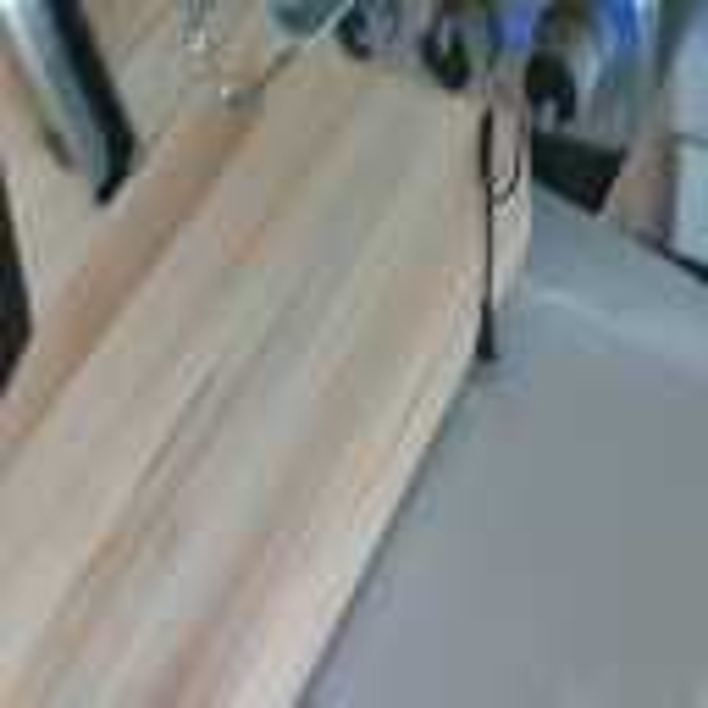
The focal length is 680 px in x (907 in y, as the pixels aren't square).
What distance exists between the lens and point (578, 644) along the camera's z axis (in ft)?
2.21

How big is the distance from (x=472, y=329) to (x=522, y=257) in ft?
0.42

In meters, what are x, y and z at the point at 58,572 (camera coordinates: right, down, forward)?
(-0.171, 0.095, 0.397)

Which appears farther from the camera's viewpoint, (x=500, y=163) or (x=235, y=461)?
(x=500, y=163)

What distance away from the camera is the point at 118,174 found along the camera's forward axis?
32.7 centimetres

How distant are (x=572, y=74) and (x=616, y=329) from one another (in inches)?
20.85

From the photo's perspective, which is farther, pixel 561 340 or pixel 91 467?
pixel 561 340

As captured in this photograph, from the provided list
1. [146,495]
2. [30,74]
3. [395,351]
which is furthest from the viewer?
[395,351]

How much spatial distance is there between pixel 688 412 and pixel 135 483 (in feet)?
2.01

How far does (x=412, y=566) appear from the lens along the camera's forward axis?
0.72 m

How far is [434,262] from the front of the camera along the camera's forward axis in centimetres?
66.2

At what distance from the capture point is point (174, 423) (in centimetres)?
44.1

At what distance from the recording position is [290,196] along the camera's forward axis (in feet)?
1.57

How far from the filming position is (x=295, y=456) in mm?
553

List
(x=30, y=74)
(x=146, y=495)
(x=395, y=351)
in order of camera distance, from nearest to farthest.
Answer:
(x=30, y=74) → (x=146, y=495) → (x=395, y=351)

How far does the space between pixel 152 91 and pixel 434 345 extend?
0.40 meters

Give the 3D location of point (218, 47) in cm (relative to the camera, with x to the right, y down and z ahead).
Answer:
(-7.8, -13.1, 39.3)

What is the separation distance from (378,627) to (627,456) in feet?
1.00

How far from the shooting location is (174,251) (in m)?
0.41

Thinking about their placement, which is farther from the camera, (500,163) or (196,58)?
(500,163)

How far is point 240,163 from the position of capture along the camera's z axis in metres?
0.43

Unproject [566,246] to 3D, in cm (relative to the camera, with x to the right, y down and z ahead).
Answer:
(27.1, -10.2, 87.8)

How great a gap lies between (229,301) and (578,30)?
0.802 ft
